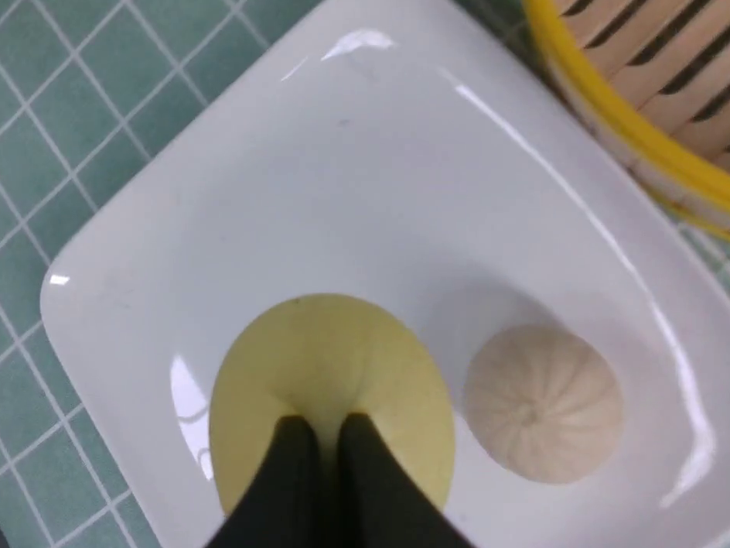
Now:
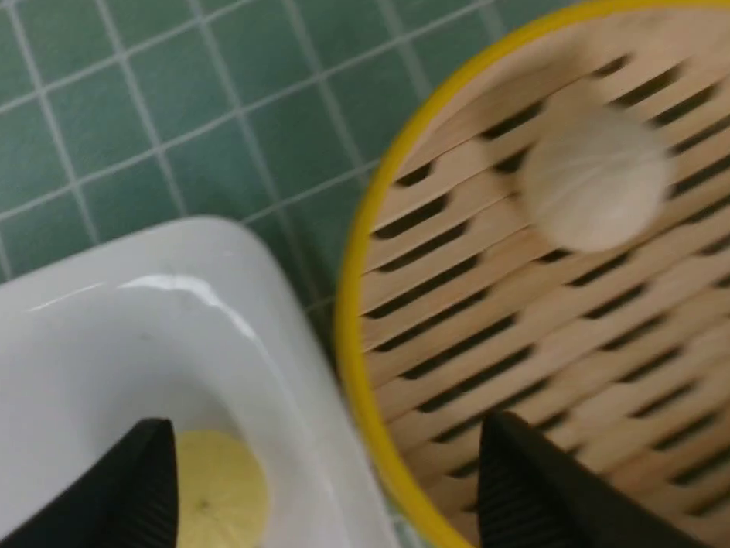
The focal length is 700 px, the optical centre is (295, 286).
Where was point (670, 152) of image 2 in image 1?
out of view
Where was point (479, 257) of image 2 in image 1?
out of view
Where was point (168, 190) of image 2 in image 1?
out of view
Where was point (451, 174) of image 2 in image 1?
out of view
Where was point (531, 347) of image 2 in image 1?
out of view
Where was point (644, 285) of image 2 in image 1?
out of view
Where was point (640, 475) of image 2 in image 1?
out of view
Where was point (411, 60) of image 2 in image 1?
out of view
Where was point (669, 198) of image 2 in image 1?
out of view
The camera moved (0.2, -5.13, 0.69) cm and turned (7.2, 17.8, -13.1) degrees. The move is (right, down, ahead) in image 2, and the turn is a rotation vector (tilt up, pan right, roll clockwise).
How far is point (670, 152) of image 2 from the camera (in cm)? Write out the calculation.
In image 1: out of view, so can't triangulate
Depth ≈ 28.2 cm
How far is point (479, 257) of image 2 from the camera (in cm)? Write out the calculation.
In image 1: out of view, so can't triangulate
Depth ≈ 27.9 cm
